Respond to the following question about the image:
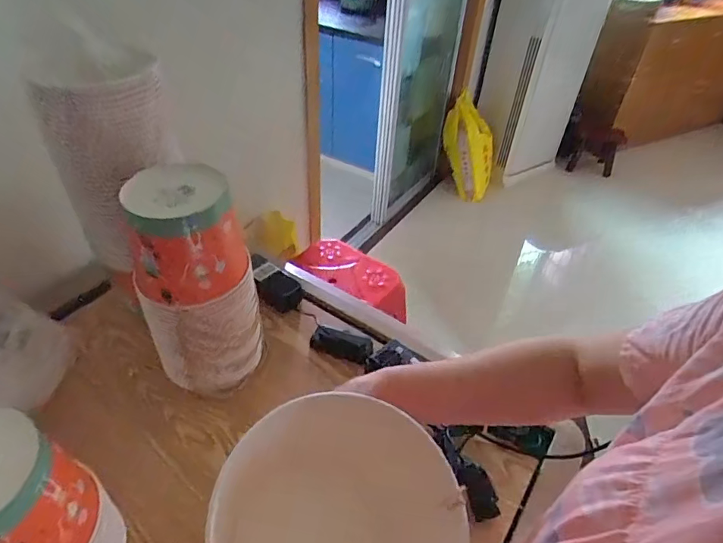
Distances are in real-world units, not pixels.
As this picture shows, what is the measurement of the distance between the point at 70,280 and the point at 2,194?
0.625 ft

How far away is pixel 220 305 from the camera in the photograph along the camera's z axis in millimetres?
653

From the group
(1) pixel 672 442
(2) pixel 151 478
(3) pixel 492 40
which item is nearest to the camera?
(1) pixel 672 442

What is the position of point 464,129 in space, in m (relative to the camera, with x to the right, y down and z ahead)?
(0.555, -0.763, 2.550)

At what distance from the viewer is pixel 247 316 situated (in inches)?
28.45

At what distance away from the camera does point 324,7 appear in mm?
2482

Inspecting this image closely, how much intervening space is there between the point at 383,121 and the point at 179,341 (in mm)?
2017

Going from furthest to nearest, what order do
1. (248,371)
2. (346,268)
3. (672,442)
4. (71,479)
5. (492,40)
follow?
(492,40), (346,268), (248,371), (71,479), (672,442)

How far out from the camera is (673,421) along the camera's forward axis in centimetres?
32.4

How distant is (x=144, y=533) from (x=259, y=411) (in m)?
0.216

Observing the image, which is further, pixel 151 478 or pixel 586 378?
pixel 151 478

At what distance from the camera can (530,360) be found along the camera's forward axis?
17.87 inches

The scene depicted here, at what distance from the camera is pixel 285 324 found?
0.882 m

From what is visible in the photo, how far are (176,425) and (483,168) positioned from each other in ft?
7.941

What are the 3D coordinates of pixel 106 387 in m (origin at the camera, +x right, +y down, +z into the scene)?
(-0.408, 0.186, 0.760)

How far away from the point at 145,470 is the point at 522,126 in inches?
100.83

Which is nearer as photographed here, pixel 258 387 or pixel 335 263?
pixel 258 387

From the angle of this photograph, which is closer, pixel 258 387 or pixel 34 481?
pixel 34 481

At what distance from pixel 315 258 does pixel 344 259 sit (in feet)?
0.257

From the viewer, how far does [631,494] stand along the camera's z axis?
0.977 feet

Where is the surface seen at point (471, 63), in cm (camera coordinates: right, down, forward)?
(49.7, -94.4, 215.7)

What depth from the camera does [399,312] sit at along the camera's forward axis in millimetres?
1262

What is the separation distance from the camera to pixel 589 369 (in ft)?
1.407
